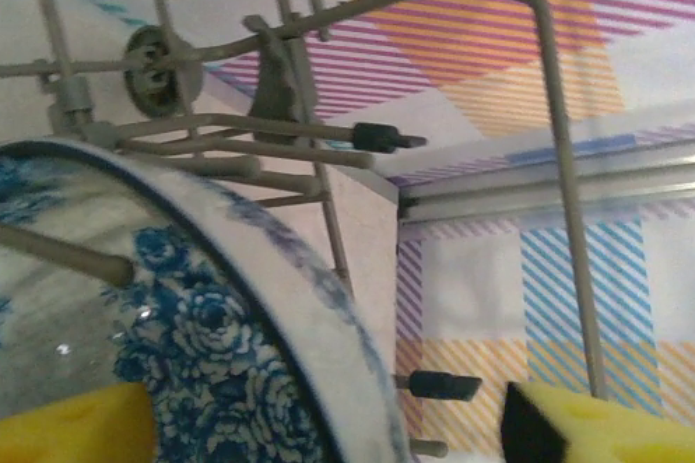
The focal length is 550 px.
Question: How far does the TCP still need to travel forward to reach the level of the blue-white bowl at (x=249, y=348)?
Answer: 2.9 centimeters

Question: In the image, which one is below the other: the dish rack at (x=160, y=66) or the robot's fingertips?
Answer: the robot's fingertips

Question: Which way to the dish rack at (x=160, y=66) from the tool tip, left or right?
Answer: left

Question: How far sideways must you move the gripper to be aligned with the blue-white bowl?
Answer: 1.7 centimeters to the left

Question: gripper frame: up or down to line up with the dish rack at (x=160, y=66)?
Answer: up

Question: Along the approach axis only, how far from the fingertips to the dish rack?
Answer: 12.8 centimeters

